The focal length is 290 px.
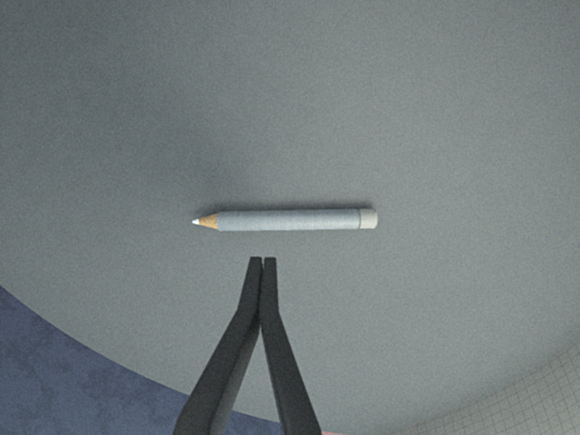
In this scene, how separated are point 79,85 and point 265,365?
11.21 inches

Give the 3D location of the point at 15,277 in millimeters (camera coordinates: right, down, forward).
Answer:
(-309, 68, 218)

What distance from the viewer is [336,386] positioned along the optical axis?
0.305 metres

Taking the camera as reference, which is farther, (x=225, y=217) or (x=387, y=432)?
(x=387, y=432)

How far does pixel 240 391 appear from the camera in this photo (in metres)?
0.322

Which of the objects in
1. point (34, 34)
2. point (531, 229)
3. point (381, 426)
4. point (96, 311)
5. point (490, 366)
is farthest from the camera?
point (381, 426)

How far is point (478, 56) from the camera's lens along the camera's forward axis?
0.102 m

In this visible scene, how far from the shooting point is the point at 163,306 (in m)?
0.216

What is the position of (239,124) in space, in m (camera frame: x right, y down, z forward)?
(-0.023, -0.043, 0.129)

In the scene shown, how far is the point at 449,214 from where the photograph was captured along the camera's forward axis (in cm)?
15.6

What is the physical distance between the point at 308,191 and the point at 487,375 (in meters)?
0.427

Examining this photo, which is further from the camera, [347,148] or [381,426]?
[381,426]

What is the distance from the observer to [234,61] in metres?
0.112

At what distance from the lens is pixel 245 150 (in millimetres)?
137

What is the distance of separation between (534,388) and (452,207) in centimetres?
50.4

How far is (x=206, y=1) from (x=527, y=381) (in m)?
0.669

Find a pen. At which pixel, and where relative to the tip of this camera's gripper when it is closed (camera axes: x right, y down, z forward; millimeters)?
(291, 219), offset (12, -23, 26)

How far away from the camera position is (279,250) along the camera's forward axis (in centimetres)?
17.5
